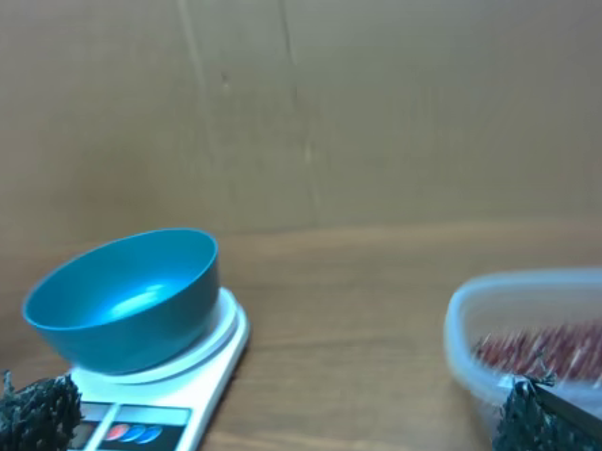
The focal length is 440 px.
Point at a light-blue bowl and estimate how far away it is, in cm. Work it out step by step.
Location: (136, 318)
Edge pixels: (42, 334), (217, 276)
Span in pixels = sqrt((217 - 42)^2 + (334 - 276)^2) = 184 px
True span: about 13.6 cm
Depth = focal length * true span / span in pixels = 440 * 13.6 / 184 = 32.5 cm
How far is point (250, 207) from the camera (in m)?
0.675
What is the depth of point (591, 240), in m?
0.482
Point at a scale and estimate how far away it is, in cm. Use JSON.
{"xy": [148, 408], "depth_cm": 34.0}
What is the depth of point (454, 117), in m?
0.540
